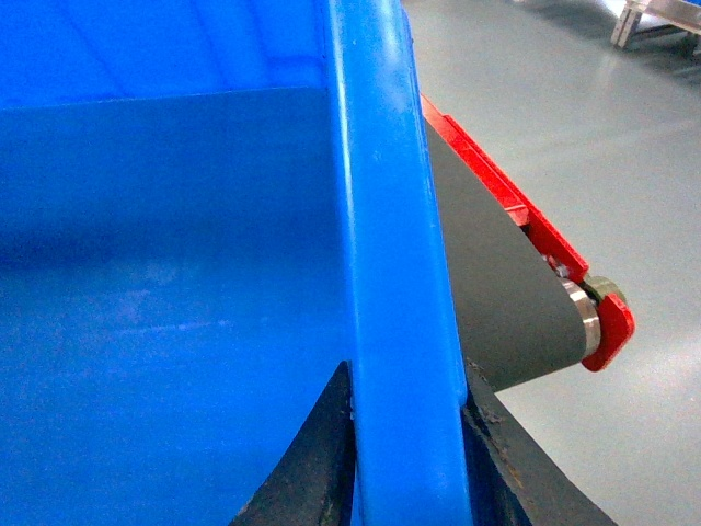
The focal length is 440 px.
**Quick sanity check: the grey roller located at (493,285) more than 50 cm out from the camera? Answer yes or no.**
no

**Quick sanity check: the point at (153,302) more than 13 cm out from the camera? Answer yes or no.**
yes

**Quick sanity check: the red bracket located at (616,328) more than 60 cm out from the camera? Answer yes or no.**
no

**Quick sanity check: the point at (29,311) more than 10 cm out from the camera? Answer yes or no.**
yes

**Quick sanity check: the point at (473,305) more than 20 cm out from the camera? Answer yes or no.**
yes

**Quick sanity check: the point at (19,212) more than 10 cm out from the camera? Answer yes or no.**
yes

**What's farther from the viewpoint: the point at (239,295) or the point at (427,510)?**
point at (239,295)

